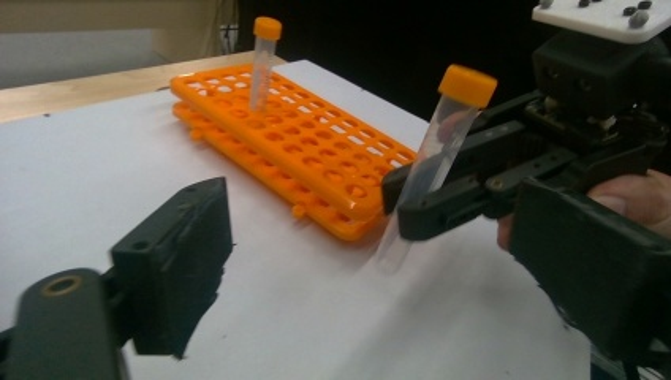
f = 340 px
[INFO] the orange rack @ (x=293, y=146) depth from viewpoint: 0.298 m
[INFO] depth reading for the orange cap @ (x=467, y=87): 0.127 m
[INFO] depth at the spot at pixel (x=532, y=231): 0.085 m
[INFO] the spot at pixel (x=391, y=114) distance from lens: 0.510 m
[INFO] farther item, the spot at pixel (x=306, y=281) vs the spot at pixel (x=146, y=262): the spot at pixel (x=306, y=281)
